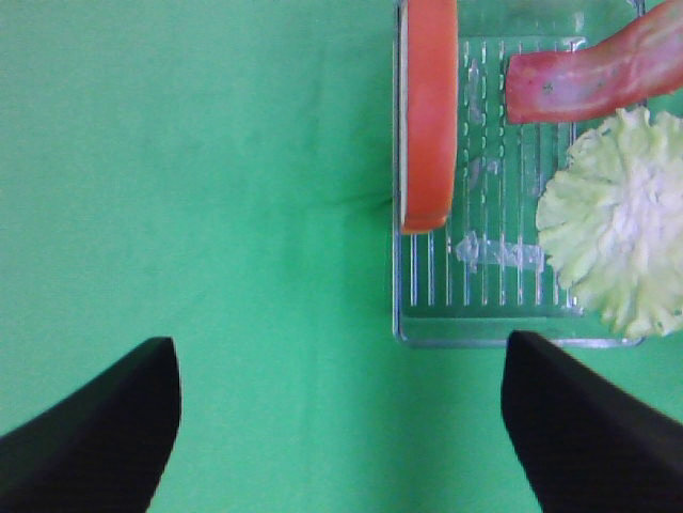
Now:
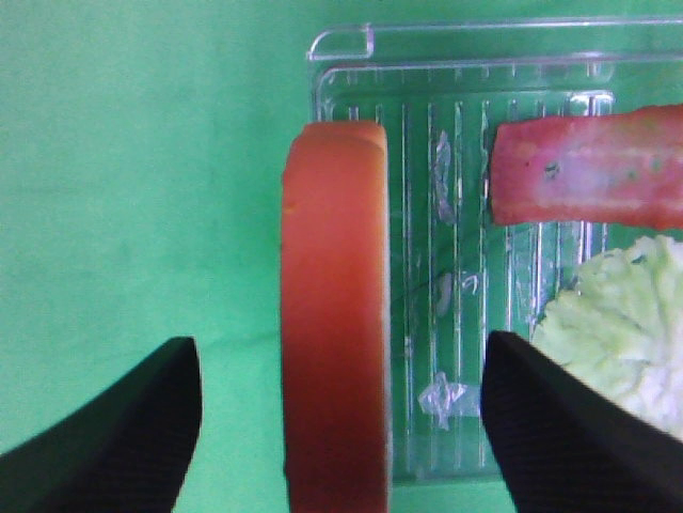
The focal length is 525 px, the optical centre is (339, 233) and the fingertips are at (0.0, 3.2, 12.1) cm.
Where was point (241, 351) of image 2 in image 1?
[330, 209]
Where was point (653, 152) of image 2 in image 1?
[612, 64]
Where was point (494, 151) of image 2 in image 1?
[508, 73]
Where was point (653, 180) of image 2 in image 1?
[613, 81]
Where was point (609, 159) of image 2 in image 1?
[585, 77]
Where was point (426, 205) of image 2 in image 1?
[462, 110]
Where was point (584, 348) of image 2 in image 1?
[574, 210]
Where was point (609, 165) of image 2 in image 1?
[585, 81]
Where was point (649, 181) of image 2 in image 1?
[610, 83]
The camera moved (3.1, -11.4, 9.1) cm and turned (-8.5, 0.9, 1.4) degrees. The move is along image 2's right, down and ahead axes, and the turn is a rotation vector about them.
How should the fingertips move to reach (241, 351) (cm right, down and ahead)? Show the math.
In image 1: (330, 209)
Lens distortion: small
With the camera's turn undone = (330, 209) rotated by (8.5, -0.9, -1.4) degrees = (320, 130)
Parallax in y = 130 - 351 = -221 px
Pixels from centre = 130 - 233 = -103 px
Depth = (focal length · move down - pixels from centre · move ahead) / parallax = (525 · (-11.4) - (-103) · 9.1) / (-221) = (-5985 - (-937.3)) / (-221) = -5047.7 / (-221) = 22.8 cm
Right of the camera = (x - centre x) · depth / focal length = (241 - 339) · 22.8 / 525 = -4.3 cm
Down from the camera = (y - centre y) · depth / focal length = (351 - 233) · 22.8 / 525 = 5.1 cm
Offset = (right, down, depth) - fingertips = (-4.3, 5.1, 22.8) - (0.0, 3.2, 12.1) = (-4.3, 1.9, 10.7) cm
If I closed now, would that point be between the fingertips? no
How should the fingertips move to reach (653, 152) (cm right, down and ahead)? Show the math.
In image 1: (612, 64)
Lens distortion: small
With the camera's turn undone = (612, 64) rotated by (8.5, -0.9, -1.4) degrees = (613, -32)
Parallax in y = -32 - 152 = -184 px
Pixels from centre = -32 - 233 = -265 px
Depth = (focal length · move down - pixels from centre · move ahead) / parallax = (525 · (-11.4) - (-265) · 9.1) / (-184) = (-5985 - (-2411.5)) / (-184) = -3573.5 / (-184) = 19.4 cm
Right of the camera = (x - centre x) · depth / focal length = (653 - 339) · 19.4 / 525 = 11.6 cm
Down from the camera = (y - centre y) · depth / focal length = (152 - 233) · 19.4 / 525 = -3.0 cm
Offset = (right, down, depth) - fingertips = (11.6, -3.0, 19.4) - (0.0, 3.2, 12.1) = (11.6, -6.2, 7.3) cm
If I closed now, would that point be between the fingertips? no
